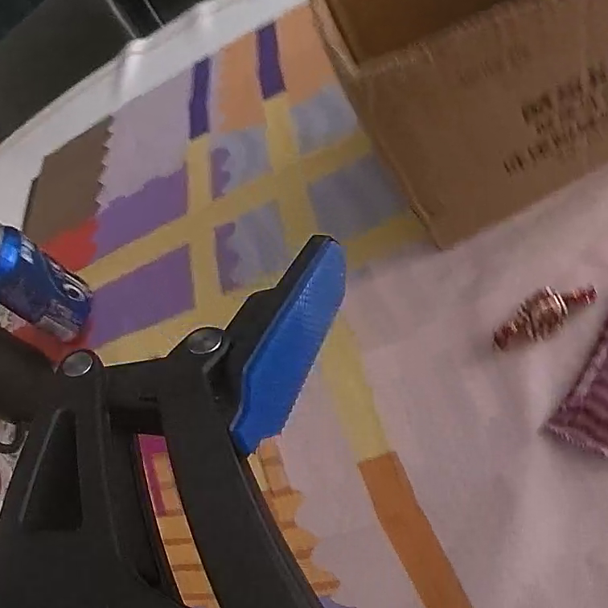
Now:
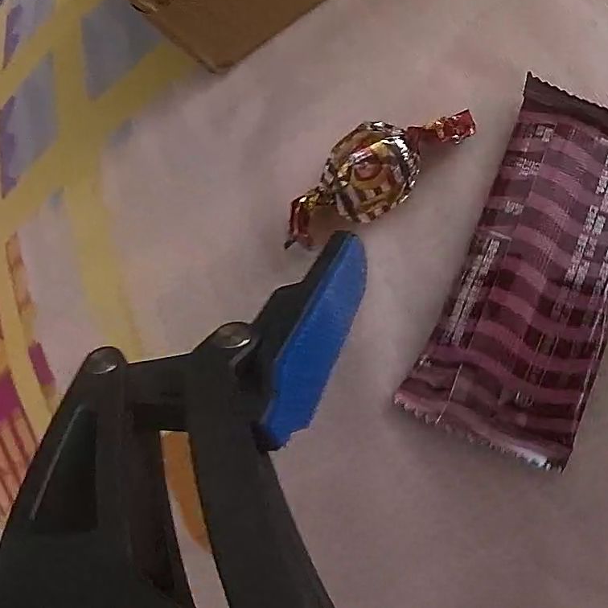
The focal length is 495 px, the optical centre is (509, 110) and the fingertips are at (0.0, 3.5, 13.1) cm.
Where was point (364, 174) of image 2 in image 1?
[546, 317]
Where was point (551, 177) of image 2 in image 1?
out of view
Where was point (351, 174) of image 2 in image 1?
[540, 317]
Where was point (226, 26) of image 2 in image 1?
[455, 226]
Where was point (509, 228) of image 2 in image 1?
out of view
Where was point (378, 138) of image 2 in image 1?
[551, 298]
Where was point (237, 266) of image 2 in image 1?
[455, 360]
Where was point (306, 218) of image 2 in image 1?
[507, 337]
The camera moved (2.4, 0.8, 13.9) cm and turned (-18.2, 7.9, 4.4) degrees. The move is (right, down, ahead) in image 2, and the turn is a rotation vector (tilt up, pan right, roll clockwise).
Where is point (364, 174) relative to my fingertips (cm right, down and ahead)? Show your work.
Same point in image 1: (546, 317)
Lens distortion: large, but it mostly cancels out here
Corrected for the turn = (546, 317) rotated by (18.2, -7.9, -4.4) degrees = (486, 148)
Shift in x = 486 - 364 = 122 px
Pixels from centre = 486 - 509 = -23 px
Depth = (focal length * move right - pixels from centre * move ahead) / shift = (495 * 2.4 - (-23) * 13.9) / 122 = (1188 - (-319.7)) / 122 = 1507.7 / 122 = 12.4 cm
Right of the camera = (x - centre x) * depth / focal length = (364 - 509) * 12.4 / 495 = -3.6 cm
Down from the camera = (y - centre y) * depth / focal length = (174 - 110) * 12.4 / 495 = 1.6 cm
Offset = (right, down, depth) - fingertips = (-3.6, 1.6, 12.4) - (0.0, 3.5, 13.1) = (-3.6, -1.9, -0.7) cm
Between the fingers? no
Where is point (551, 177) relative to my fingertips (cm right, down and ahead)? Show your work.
Same point in image 1: out of view, so can't triangulate
Depth ≈ 12.7 cm
Right of the camera = (x - centre x) * depth / focal length = (551 - 509) * 12.7 / 495 = 1.1 cm
Down from the camera = (y - centre y) * depth / focal length = (177 - 110) * 12.7 / 495 = 1.7 cm
Offset = (right, down, depth) - fingertips = (1.1, 1.7, 12.7) - (0.0, 3.5, 13.1) = (1.1, -1.8, -0.4) cm
Between the fingers? maybe
